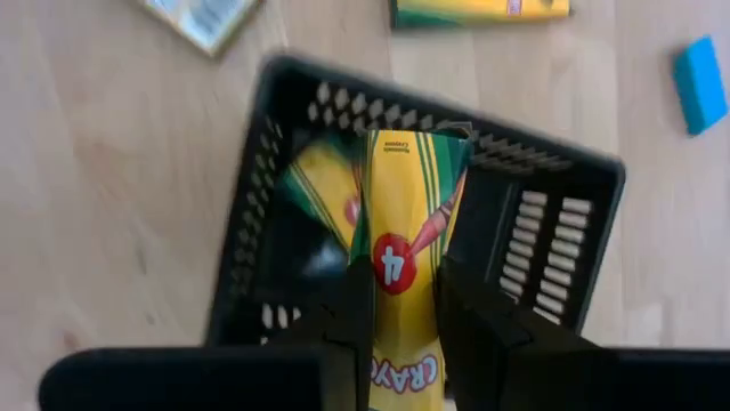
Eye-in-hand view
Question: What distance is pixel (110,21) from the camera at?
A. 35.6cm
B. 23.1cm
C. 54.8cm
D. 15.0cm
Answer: D.

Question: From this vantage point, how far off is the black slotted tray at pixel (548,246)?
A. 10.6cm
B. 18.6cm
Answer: B.

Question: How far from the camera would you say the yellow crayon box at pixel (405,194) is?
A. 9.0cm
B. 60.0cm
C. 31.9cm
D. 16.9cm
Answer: A.

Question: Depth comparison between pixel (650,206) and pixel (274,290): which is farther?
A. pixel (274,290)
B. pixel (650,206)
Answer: B.

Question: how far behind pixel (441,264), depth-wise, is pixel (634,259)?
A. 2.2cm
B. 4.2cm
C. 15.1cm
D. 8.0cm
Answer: C.

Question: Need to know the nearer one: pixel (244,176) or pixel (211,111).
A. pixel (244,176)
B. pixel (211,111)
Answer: A.

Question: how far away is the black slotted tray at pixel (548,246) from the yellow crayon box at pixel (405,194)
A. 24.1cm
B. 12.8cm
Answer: B.

